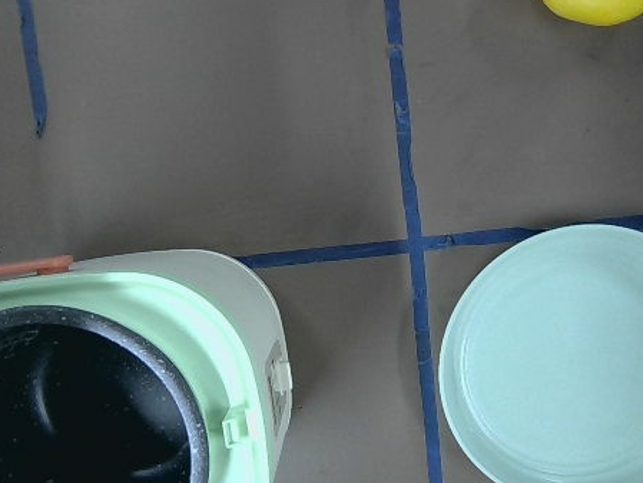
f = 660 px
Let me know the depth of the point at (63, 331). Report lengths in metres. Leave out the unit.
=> 0.397
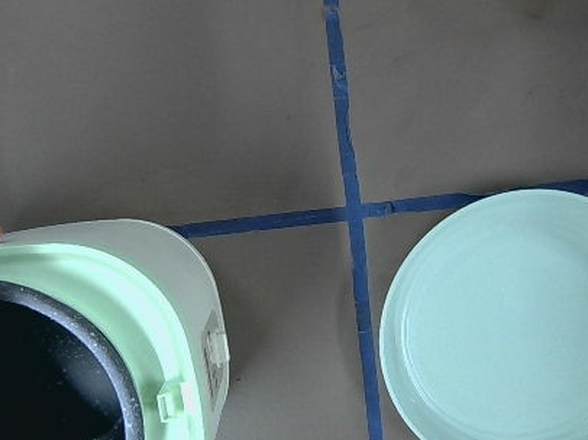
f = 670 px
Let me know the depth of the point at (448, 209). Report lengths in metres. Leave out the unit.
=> 0.455
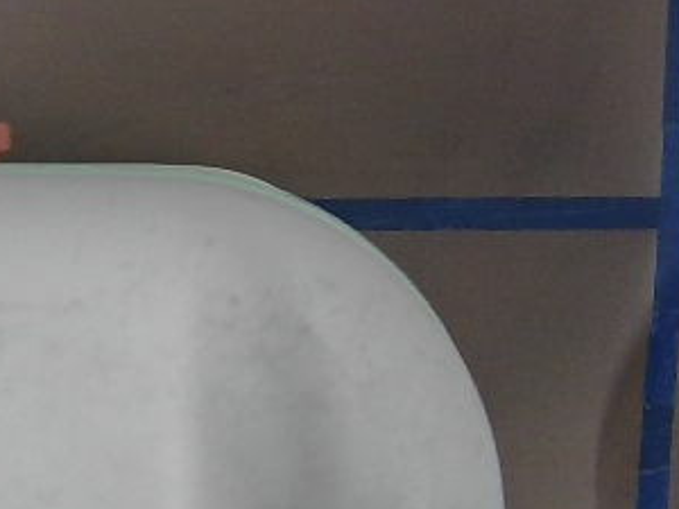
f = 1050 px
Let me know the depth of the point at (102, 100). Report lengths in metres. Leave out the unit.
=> 0.321
